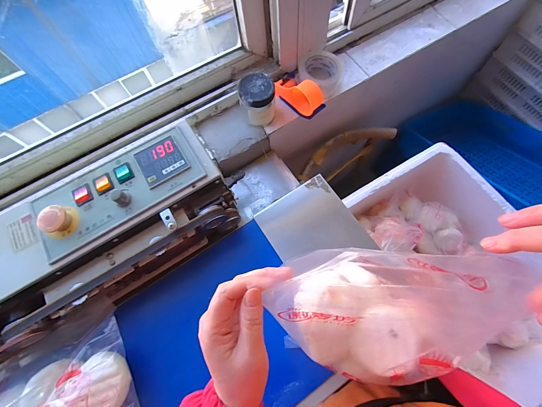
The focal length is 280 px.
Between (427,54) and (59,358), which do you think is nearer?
(59,358)

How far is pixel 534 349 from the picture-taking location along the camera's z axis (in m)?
0.717

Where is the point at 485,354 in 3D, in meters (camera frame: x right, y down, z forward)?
(0.557, 0.390, 0.731)

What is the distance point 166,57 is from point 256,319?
588 mm

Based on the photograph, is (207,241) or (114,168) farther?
(207,241)

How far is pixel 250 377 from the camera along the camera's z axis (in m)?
0.253

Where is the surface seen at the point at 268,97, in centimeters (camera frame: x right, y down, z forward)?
(-0.6, -23.9, 61.2)

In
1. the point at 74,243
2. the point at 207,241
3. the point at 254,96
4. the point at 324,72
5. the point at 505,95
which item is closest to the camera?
the point at 74,243

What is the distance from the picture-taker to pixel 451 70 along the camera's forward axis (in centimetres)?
117.7

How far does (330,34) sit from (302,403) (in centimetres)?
86.6

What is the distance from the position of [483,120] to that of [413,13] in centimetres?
69.6

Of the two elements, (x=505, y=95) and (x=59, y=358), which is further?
(x=505, y=95)

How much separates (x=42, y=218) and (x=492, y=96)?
1605 millimetres

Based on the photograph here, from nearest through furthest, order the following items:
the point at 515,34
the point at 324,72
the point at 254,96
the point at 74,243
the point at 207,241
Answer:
the point at 74,243 < the point at 207,241 < the point at 254,96 < the point at 324,72 < the point at 515,34

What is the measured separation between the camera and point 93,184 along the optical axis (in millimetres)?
439

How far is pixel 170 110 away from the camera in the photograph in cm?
69.3

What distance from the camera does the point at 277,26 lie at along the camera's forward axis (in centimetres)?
60.7

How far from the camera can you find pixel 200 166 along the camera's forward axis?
445 millimetres

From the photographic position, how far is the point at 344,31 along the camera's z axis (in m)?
0.753

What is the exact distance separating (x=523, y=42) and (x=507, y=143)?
40.2cm

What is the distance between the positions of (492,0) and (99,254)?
1.276 metres

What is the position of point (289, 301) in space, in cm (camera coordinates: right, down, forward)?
(2.3, 12.1, 35.3)

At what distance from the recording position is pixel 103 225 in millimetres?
422
